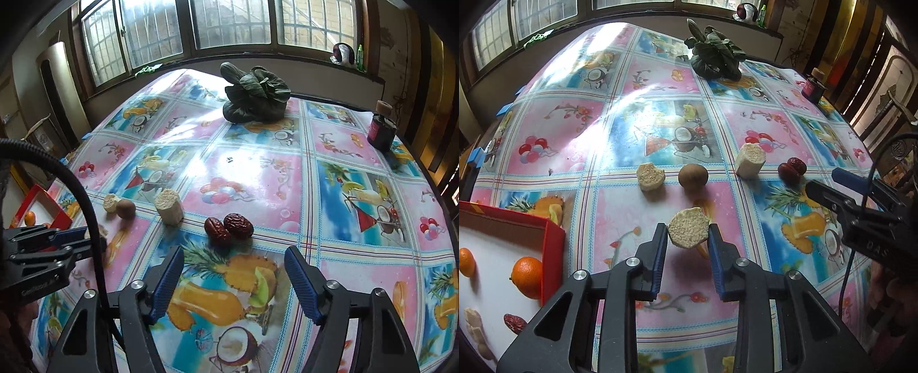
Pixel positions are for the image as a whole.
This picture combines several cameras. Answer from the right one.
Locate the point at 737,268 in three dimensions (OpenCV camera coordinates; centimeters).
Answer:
(2.3, 3.7, 7.2)

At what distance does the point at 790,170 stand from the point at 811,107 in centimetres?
29.5

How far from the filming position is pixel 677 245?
11.5 cm

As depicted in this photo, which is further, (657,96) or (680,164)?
(657,96)

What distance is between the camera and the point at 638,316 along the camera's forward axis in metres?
0.10

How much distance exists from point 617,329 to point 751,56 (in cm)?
67.1

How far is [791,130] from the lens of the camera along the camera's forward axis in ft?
0.78

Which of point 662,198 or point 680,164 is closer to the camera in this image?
point 662,198

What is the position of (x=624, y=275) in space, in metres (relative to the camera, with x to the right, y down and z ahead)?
(-0.027, 0.038, 0.066)

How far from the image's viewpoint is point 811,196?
0.14m

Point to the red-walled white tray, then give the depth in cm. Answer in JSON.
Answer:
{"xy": [552, 247], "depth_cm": 10.2}

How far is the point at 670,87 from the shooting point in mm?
259

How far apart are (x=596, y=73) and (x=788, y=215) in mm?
345

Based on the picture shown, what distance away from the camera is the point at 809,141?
23.2 cm

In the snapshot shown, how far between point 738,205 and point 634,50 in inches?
14.27

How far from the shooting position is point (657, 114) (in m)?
0.22

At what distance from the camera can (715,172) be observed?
17.6 cm

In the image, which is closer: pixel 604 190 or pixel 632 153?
pixel 604 190
